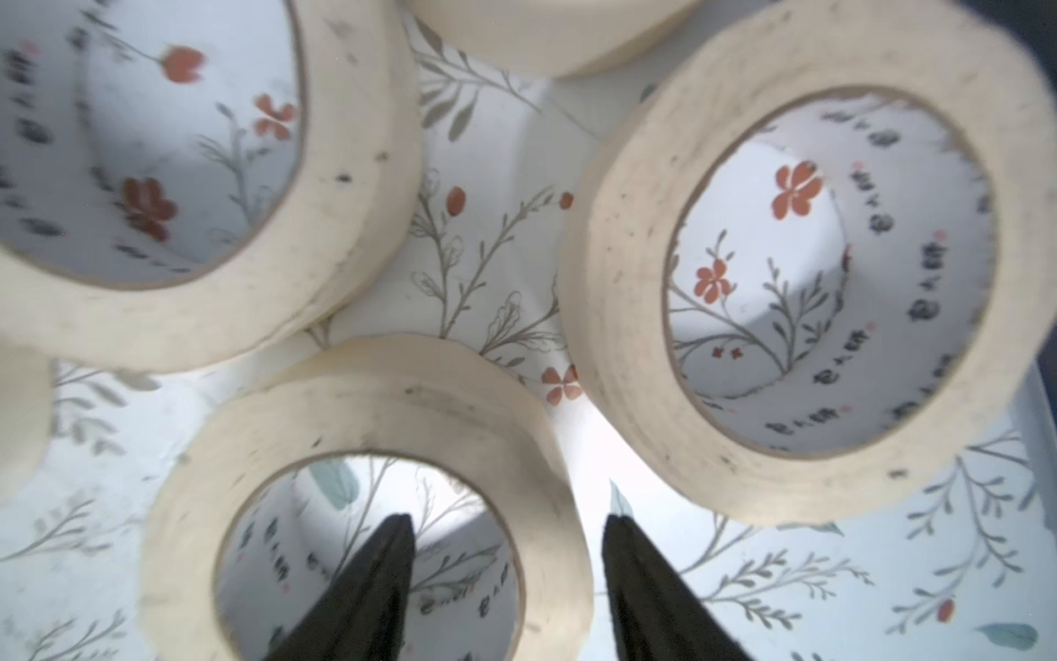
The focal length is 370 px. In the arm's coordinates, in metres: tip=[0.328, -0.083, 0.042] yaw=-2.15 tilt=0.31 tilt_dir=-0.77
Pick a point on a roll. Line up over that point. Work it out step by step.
Roll: at (809, 271)
Where the gripper would land: (514, 535)
Offset right in the picture ≈ 0.098 m
Offset up in the picture ≈ 0.063 m
Picture right, in the arm's axes = (cos(yaw), sin(yaw)) = (cos(-2.15), sin(-2.15)) = (-0.547, -0.837)
Picture up, in the arm's axes = (-sin(yaw), cos(yaw)) = (0.837, -0.547)
Move = offset right × picture right + offset up × picture up = 0.098 × (-0.547, -0.837) + 0.063 × (0.837, -0.547) = (-0.001, -0.116) m
Target = tip + move = (0.328, -0.083) + (-0.001, -0.116) = (0.327, -0.199) m
Distance to move = √((-0.001)² + (-0.116)²) = 0.116 m
Lined up to begin with (within 0.02 m)? 0.116 ≥ 0.02, so no
